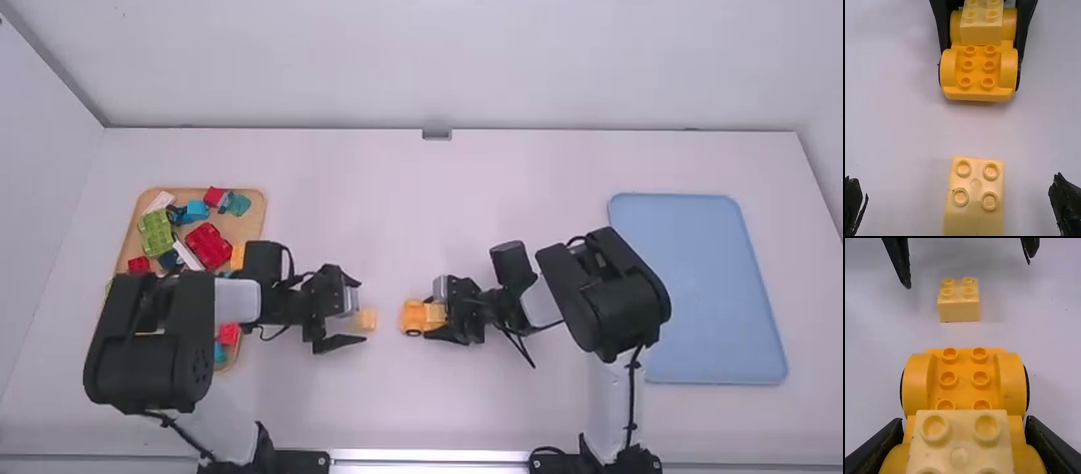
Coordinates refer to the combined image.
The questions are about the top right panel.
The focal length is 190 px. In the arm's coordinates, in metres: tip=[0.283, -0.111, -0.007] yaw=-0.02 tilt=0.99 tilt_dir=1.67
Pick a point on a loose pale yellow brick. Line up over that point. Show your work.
Loose pale yellow brick: pixel (974, 207)
Going straight down, the gripper lands at: (958, 194)
Error right in the picture ≈ 0.008 m
Error up in the picture ≈ -0.007 m
Picture right, in the arm's axes = (cos(yaw), sin(yaw)) = (cos(-0.02), sin(-0.02)) = (1.000, -0.020)
Picture up, in the arm's axes = (-sin(yaw), cos(yaw)) = (0.020, 1.000)
Move = error right × picture right + error up × picture up = 0.008 × (1.000, -0.020) + (-0.007) × (0.020, 1.000) = (0.008, -0.007) m
Target = tip + move = (0.283, -0.111) + (0.008, -0.007) = (0.291, -0.118) m
Length of the move = √(0.008² + (-0.007)²) = 0.011 m
Lined up before the move (within 0.02 m)? 0.011 < 0.02, so yes
